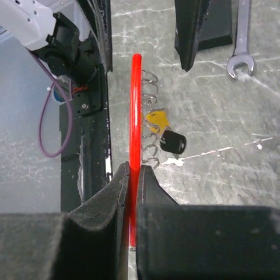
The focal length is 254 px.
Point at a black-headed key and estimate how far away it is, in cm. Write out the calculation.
Pixel: (172, 141)
Opposite edges: (169, 152), (176, 133)
Size in the image = sqrt((176 - 169)^2 + (152 - 133)^2) = 20 px
True size ≈ 3.5 cm
Distance = focal length * true size / size in the image = 254 * 3.5 / 20 = 44.5 cm
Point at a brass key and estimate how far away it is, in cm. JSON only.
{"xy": [157, 121], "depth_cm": 46.4}
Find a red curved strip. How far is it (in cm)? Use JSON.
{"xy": [136, 105], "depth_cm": 15.1}
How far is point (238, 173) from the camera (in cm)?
37.5
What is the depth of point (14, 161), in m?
0.59
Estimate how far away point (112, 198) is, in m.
0.09
